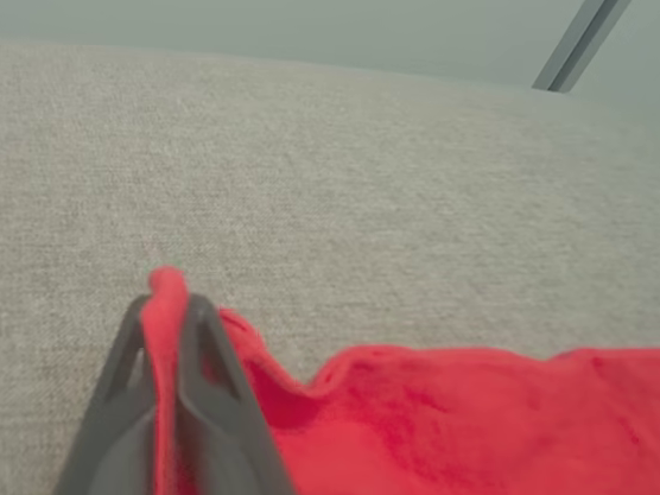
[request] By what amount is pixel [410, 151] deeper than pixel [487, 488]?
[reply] approx. 11 cm
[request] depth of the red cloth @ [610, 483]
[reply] approx. 13 cm
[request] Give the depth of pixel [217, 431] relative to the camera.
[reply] approx. 7 cm
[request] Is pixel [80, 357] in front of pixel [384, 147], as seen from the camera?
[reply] yes
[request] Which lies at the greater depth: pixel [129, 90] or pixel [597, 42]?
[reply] pixel [597, 42]
